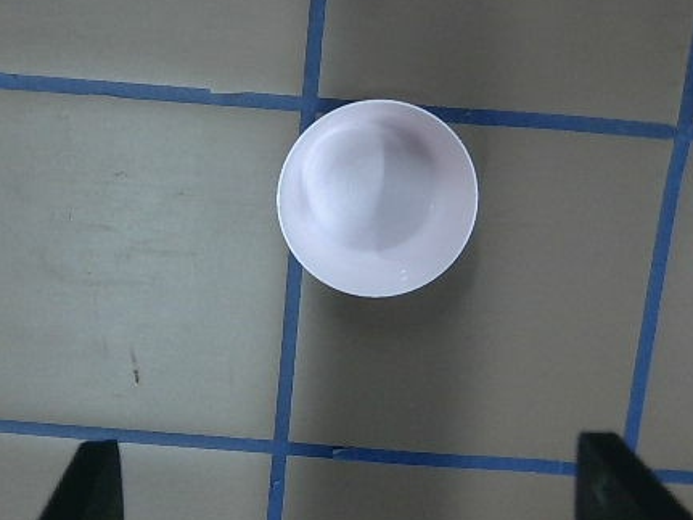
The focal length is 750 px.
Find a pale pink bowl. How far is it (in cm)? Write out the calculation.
Pixel: (378, 198)
Edge pixels: (281, 223), (474, 174)
Size in the image = √((474 − 281)² + (223 − 174)²) = 199 px
Actual size ≈ 11.8 cm
Depth = focal length × actual size ÷ size in the image = 750 × 11.8 ÷ 199 = 44.5 cm
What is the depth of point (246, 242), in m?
0.491
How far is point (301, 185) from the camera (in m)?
0.472
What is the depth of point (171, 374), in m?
0.508
